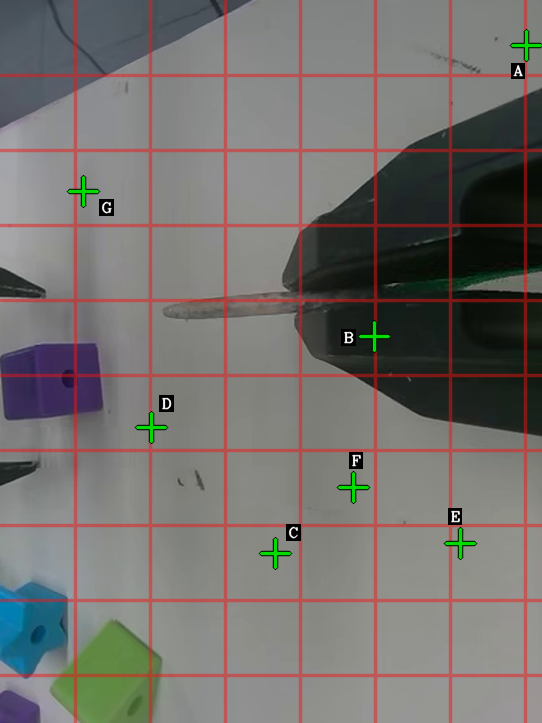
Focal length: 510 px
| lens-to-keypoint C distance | 0.17 m |
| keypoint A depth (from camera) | 0.12 m |
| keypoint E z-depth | 0.14 m |
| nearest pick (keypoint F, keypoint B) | keypoint B |
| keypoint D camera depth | 0.20 m |
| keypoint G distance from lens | 0.22 m |
